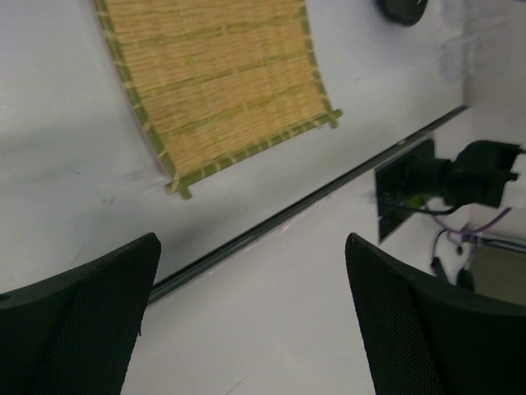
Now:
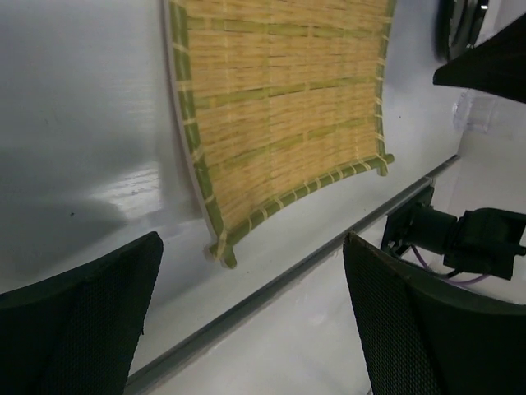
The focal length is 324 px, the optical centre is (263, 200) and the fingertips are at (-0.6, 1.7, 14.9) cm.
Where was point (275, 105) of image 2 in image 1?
[208, 87]
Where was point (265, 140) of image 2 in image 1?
[206, 113]
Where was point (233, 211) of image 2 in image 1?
[187, 163]
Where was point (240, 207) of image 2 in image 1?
[193, 161]
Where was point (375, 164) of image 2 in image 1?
[324, 119]
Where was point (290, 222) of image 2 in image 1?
[255, 176]
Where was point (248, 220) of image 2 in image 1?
[201, 170]
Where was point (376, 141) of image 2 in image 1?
[321, 101]
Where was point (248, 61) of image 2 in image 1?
[175, 61]
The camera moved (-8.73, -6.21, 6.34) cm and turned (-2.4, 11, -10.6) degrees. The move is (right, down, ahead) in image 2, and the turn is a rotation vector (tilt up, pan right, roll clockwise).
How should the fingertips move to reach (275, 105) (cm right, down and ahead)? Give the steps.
Same point in image 1: (208, 87)
Lens distortion: small
Without the rotation = (208, 87) rotated by (2.4, -11, 10.6) degrees = (165, 51)
Shift in x = 165 - 275 = -110 px
Pixels from centre = 165 - 263 = -98 px
Depth = (focal length * move right - pixels from centre * move ahead) / shift = (324 * (-8.73) - (-98) * 6.34) / (-110) = (-2828.52 - (-621.32)) / (-110) = -2207.2 / (-110) = 20.1 cm
Right of the camera = (x - centre x) * depth / focal length = (275 - 263) * 20.1 / 324 = 0.7 cm
Down from the camera = (y - centre y) * depth / focal length = (105 - 200) * 20.1 / 324 = -5.9 cm
From the fingertips = (right, down, depth) - fingertips = (0.7, -5.9, 20.1) - (-0.6, 1.7, 14.9) = (1.3, -7.6, 5.2) cm
Is that point where the fingertips would close? no
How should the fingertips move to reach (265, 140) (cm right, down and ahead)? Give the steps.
Same point in image 1: (206, 113)
Lens distortion: small
Without the rotation = (206, 113) rotated by (2.4, -11, 10.6) degrees = (158, 78)
Shift in x = 158 - 265 = -107 px
Pixels from centre = 158 - 263 = -105 px
Depth = (focal length * move right - pixels from centre * move ahead) / shift = (324 * (-8.73) - (-105) * 6.34) / (-107) = (-2828.52 - (-665.7)) / (-107) = -2162.82 / (-107) = 20.2 cm
Right of the camera = (x - centre x) * depth / focal length = (265 - 263) * 20.2 / 324 = 0.1 cm
Down from the camera = (y - centre y) * depth / focal length = (140 - 200) * 20.2 / 324 = -3.7 cm
From the fingertips = (right, down, depth) - fingertips = (0.1, -3.7, 20.2) - (-0.6, 1.7, 14.9) = (0.7, -5.4, 5.3) cm
Is that point where the fingertips would close? no
